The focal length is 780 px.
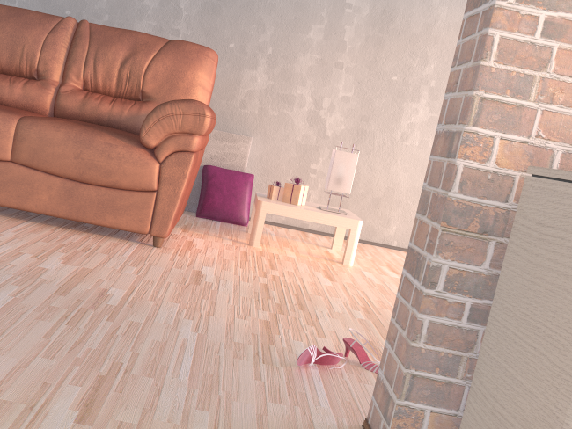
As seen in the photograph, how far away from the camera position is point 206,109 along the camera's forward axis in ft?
10.8

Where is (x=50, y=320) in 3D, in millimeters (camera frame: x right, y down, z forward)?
(-608, 273, 1966)

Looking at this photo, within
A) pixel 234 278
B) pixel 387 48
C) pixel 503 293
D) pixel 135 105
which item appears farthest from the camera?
pixel 387 48

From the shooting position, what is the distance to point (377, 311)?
118 inches

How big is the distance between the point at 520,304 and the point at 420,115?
12.8 ft

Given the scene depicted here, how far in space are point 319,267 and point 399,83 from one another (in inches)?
70.0

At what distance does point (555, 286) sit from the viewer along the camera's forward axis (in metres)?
1.18

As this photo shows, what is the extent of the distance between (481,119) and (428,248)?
0.25 m

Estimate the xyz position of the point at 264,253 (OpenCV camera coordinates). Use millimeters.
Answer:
(-107, 193, 3842)

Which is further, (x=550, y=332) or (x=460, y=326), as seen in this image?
(x=460, y=326)

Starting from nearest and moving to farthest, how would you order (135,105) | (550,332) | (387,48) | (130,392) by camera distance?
(550,332)
(130,392)
(135,105)
(387,48)

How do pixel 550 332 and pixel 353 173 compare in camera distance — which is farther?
pixel 353 173

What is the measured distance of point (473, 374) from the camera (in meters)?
1.49

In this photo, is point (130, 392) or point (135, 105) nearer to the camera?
point (130, 392)

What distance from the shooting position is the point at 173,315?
229 centimetres

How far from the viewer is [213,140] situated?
486cm

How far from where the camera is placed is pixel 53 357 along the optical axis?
1.70 meters

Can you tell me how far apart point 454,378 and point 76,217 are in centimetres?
221

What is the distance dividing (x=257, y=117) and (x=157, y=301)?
2776 millimetres

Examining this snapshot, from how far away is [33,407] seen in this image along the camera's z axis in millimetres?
1402

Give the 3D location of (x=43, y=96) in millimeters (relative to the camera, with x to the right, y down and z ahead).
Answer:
(-1202, -588, 3828)

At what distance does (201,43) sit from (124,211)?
197cm

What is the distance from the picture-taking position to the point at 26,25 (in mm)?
3940
